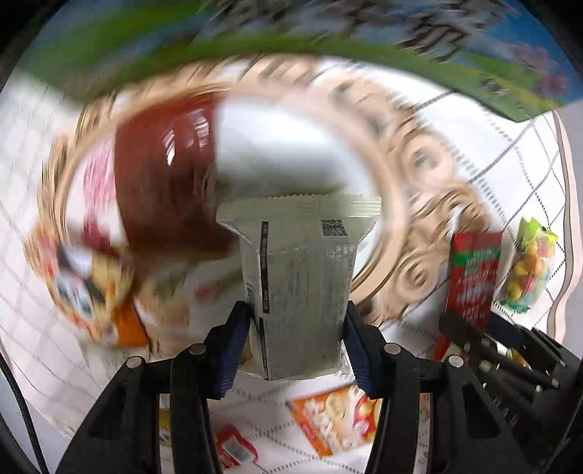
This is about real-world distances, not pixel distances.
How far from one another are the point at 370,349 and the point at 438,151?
98mm

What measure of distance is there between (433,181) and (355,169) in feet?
0.143

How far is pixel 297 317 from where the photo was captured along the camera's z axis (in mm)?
82

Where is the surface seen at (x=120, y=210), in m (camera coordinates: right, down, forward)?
(-0.088, -0.019, 0.088)

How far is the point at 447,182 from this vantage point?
0.093 meters

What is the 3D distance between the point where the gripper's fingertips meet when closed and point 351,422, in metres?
0.115

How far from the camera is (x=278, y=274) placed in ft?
0.247

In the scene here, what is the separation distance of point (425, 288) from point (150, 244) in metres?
0.143

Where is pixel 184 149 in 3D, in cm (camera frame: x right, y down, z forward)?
(-4.8, -4.3, 8.3)

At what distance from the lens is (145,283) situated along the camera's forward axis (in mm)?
99

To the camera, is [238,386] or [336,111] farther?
[238,386]

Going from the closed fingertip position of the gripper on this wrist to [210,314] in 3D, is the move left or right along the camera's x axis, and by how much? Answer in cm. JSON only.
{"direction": "left", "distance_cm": 4.1}

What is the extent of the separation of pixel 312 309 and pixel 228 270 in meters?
0.042

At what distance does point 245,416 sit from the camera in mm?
125

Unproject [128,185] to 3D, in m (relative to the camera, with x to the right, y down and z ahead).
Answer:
(-0.081, -0.031, 0.085)

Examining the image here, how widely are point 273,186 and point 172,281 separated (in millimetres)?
68

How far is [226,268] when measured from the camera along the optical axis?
98mm

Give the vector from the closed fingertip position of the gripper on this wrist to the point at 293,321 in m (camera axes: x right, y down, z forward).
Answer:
(0.000, -0.006, -0.048)

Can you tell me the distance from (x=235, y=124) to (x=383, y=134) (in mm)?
65

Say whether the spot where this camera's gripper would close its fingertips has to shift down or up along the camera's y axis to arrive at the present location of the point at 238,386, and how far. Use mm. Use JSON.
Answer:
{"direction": "down", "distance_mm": 50}

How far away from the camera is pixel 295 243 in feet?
0.238

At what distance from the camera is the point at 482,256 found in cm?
9.9

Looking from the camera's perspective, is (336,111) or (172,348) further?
(172,348)

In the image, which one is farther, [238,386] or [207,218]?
[238,386]

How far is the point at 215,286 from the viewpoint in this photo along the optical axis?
0.328ft
